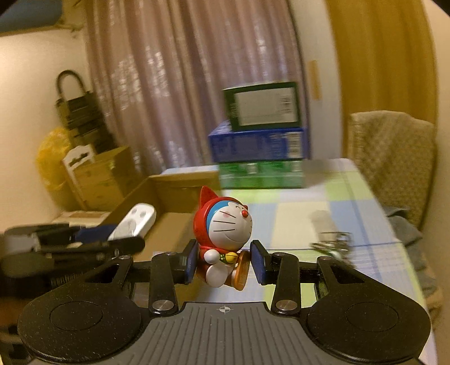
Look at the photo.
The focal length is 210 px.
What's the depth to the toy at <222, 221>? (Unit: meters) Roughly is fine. The camera is 0.13 m from the toy at <222, 221>.
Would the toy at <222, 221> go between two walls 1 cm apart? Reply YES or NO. NO
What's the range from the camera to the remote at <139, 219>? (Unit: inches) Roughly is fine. About 8 in from the camera.
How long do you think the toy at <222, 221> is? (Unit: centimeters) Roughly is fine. Best guess, 6 cm.
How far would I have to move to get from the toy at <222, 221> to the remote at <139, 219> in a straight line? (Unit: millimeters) Straight line: 126 mm.
